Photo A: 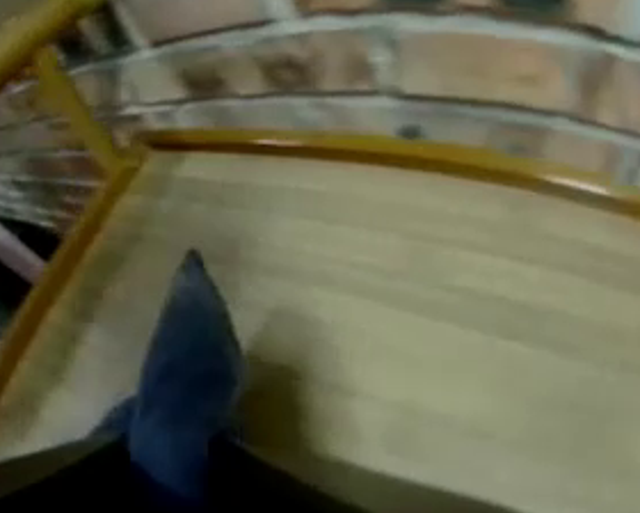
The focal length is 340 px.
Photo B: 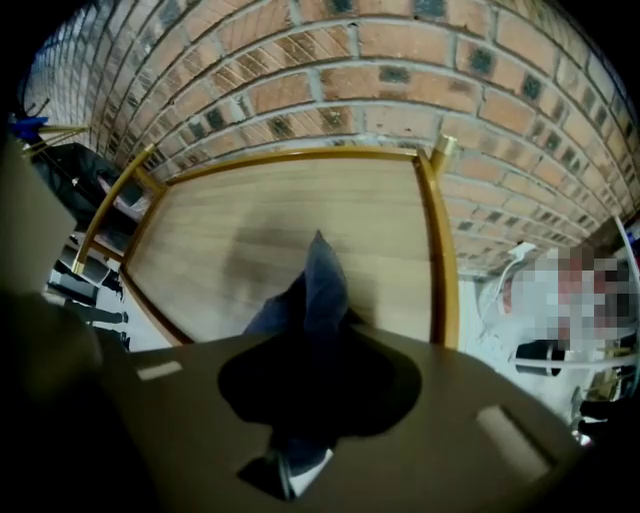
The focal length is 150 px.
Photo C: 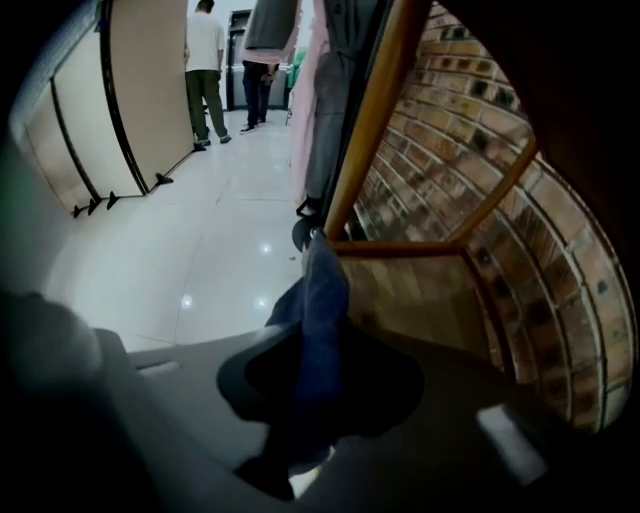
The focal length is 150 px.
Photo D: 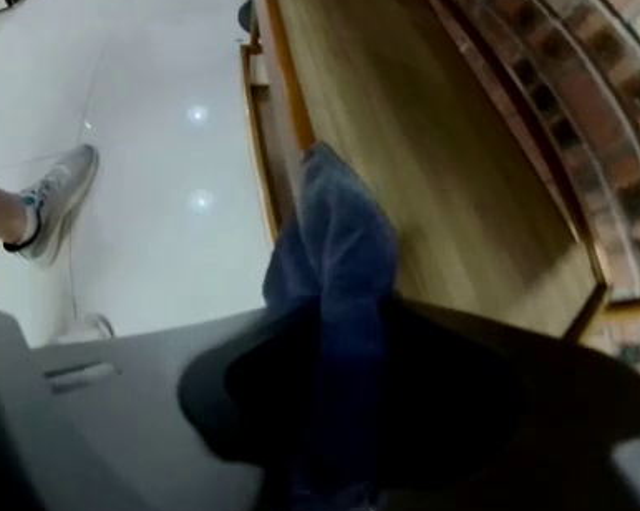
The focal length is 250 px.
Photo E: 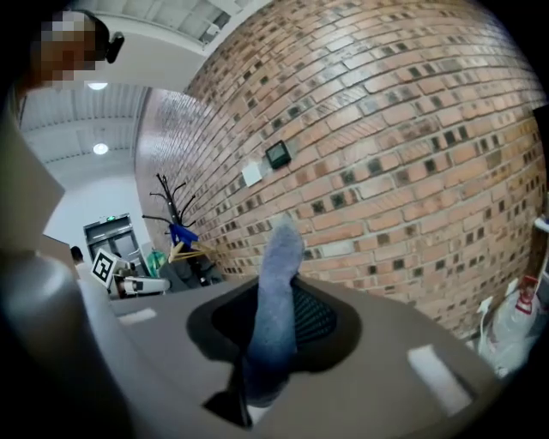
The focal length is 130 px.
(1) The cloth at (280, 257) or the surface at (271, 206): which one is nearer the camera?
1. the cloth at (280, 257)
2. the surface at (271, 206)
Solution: 1.
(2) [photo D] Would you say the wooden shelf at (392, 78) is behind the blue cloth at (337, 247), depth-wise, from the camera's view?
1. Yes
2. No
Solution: 1.
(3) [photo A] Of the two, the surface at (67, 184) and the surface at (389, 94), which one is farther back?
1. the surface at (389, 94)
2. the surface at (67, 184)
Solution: 2.
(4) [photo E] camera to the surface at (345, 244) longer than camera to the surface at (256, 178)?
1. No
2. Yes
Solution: 1.
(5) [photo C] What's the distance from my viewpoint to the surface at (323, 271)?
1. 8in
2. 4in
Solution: 2.
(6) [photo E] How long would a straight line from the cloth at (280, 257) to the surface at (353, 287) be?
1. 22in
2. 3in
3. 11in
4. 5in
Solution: 1.
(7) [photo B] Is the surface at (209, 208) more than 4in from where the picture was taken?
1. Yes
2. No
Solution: 1.
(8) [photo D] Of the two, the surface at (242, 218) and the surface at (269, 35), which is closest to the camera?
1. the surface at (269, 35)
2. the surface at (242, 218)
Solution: 1.
